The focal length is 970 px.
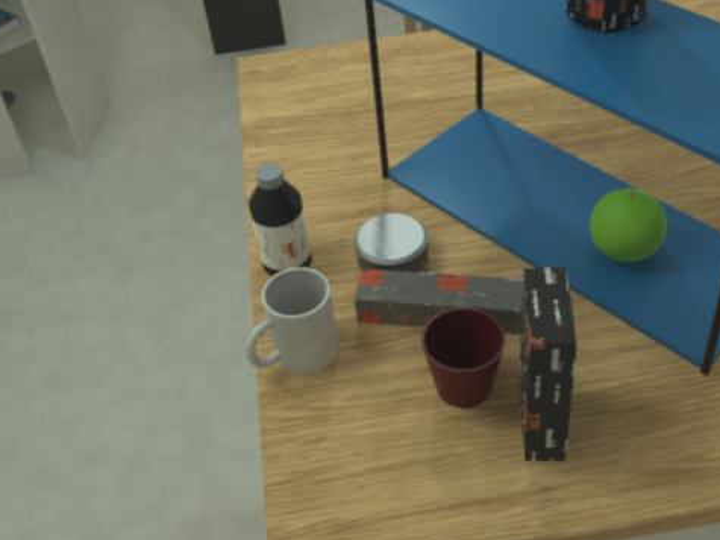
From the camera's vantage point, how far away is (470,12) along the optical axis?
1.017 metres

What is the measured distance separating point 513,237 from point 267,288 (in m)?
0.312

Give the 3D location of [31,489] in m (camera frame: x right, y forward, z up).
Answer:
(-0.651, 1.960, -0.434)

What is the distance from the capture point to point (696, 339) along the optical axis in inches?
40.03

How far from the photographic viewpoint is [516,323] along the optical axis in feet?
3.414

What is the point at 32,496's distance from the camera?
6.390 ft

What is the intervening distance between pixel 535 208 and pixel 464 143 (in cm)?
15.5

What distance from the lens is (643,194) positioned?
1068mm

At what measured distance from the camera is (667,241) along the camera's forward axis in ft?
3.669

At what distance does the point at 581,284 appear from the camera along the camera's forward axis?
1.085 m

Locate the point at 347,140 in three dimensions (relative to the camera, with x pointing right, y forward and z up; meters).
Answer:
(-0.016, 1.316, 0.176)

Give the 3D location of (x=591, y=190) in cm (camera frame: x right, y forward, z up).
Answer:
(28.6, 119.1, 9.8)

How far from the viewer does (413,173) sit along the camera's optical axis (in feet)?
4.081

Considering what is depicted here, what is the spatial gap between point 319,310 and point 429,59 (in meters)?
0.585

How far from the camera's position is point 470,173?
123.4cm
